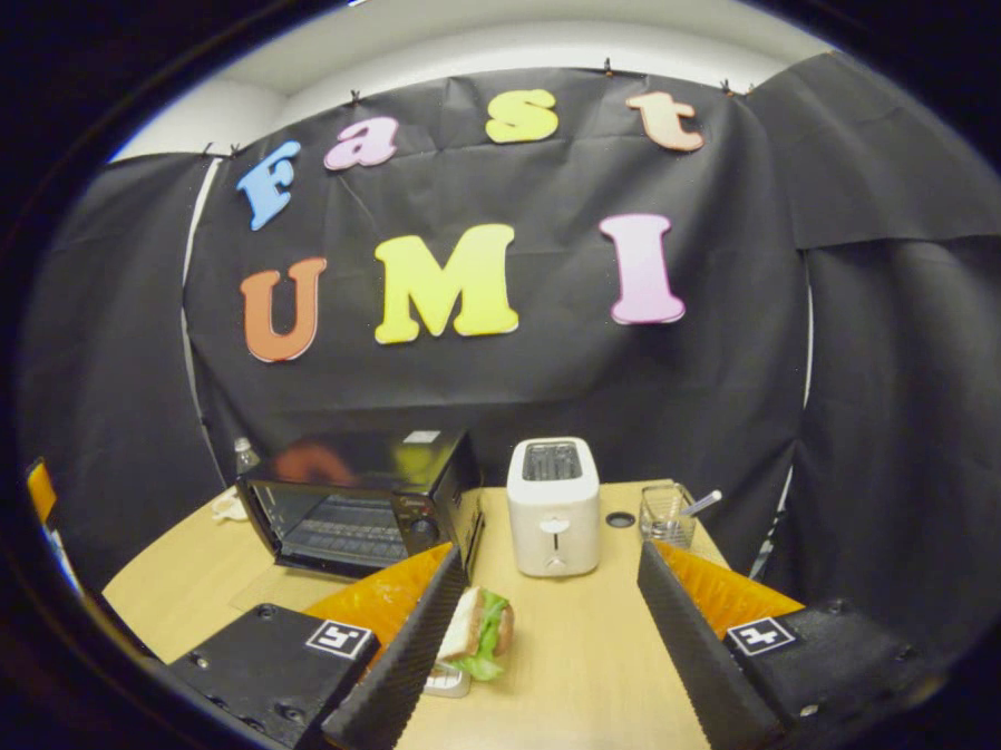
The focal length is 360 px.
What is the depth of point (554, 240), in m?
0.74
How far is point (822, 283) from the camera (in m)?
0.61
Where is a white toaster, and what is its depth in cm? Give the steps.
Pixel: (555, 483)
Endpoints: (508, 506), (599, 506)
Apparent size = 599 - 508 = 91 px
Actual size ≈ 11.8 cm
Distance = focal length · actual size / apparent size = 360 · 11.8 / 91 = 46.7 cm
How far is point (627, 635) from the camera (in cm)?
35.0
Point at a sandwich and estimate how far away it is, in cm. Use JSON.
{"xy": [480, 627], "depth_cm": 26.1}
